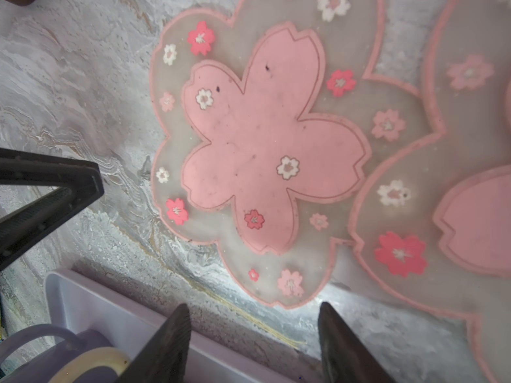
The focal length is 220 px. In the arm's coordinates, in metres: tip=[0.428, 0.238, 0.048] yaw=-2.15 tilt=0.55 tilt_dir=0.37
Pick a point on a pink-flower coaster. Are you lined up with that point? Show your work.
Pink-flower coaster: pixel (269, 147)
Where the gripper would land: (273, 280)
Gap right in the image ≈ -0.002 m
Gap up in the image ≈ 0.067 m
Image right, in the arm's axes = (cos(yaw), sin(yaw)) = (cos(-2.15), sin(-2.15)) = (-0.547, -0.837)
Image up, in the arm's axes = (-sin(yaw), cos(yaw)) = (0.837, -0.547)
Move = gap right × image right + gap up × image up = -0.002 × (-0.547, -0.837) + 0.067 × (0.837, -0.547) = (0.057, -0.035) m
Goal = tip + move = (0.428, 0.238) + (0.057, -0.035) = (0.485, 0.203) m
Distance to move = √(0.057² + (-0.035)²) = 0.067 m
Lined up (within 0.02 m)? 0.067 ≥ 0.02, so no
